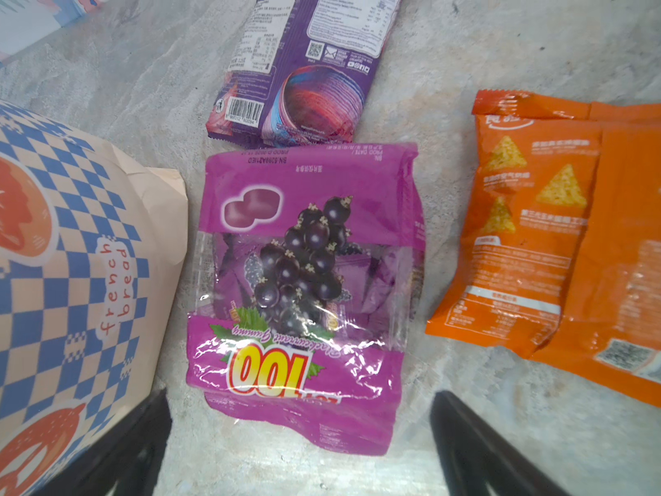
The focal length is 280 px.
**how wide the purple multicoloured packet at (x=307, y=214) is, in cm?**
12.9 centimetres

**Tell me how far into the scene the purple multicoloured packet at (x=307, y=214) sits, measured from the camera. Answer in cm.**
15.9 centimetres

